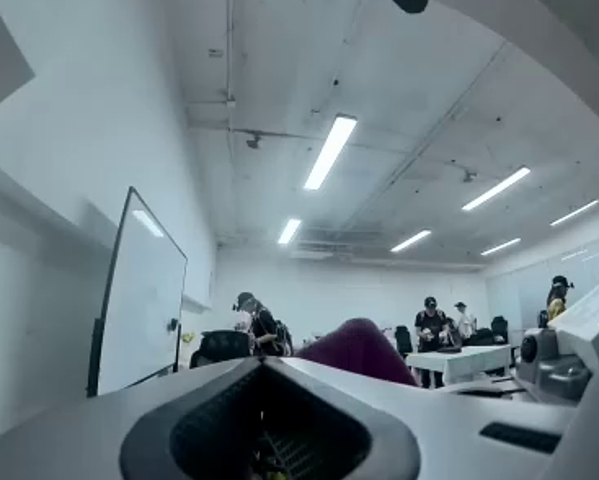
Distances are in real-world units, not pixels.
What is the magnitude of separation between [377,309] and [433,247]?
208.3cm

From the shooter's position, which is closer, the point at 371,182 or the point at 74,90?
the point at 74,90

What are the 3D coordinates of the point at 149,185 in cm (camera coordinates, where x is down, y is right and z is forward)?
(-36.8, -98.1, 141.6)

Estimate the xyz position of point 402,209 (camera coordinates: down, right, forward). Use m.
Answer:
(-0.534, 1.841, 4.324)

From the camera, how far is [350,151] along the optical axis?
293.9cm

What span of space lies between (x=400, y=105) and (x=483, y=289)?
5.72m

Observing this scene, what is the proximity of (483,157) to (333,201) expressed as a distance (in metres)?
2.33

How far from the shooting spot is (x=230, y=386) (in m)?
0.08

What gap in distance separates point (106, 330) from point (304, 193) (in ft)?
10.89

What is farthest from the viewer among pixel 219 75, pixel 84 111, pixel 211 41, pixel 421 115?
pixel 421 115

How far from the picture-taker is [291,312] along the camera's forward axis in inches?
189.93

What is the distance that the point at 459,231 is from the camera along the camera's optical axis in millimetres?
5159

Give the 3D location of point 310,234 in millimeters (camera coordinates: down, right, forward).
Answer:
(-117, 234, 5017)

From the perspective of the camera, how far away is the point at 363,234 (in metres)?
5.21

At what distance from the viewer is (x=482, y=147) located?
9.469 feet

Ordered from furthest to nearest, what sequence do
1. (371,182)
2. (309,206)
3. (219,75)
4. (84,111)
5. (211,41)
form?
(309,206), (371,182), (219,75), (211,41), (84,111)

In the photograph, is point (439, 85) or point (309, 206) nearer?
point (439, 85)

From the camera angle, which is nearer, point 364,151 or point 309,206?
point 364,151

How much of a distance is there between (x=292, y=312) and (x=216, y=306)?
5.018 ft

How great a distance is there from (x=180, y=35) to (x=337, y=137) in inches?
64.47

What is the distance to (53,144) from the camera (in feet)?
1.74

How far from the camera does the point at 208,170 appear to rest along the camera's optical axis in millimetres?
3003

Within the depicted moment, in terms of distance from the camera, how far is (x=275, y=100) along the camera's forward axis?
2184mm
